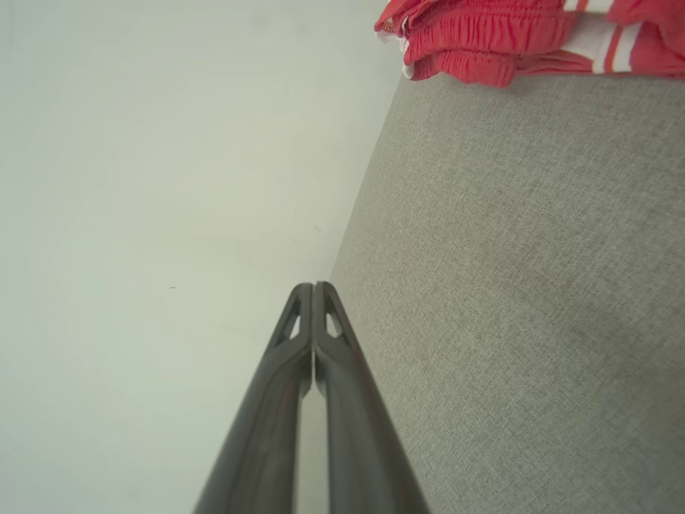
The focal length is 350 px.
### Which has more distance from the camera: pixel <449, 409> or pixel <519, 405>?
Comparing how far pixel <519, 405> and pixel <449, 409> are from the camera, the farther is pixel <449, 409>.

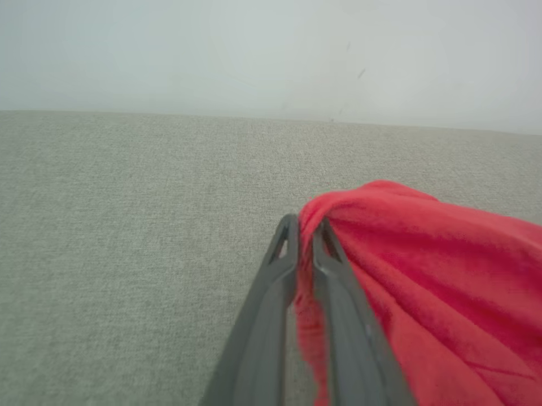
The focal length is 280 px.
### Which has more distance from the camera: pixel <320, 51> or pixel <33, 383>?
Comparing how far pixel <33, 383> and pixel <320, 51> are from the camera, the farther is pixel <320, 51>.

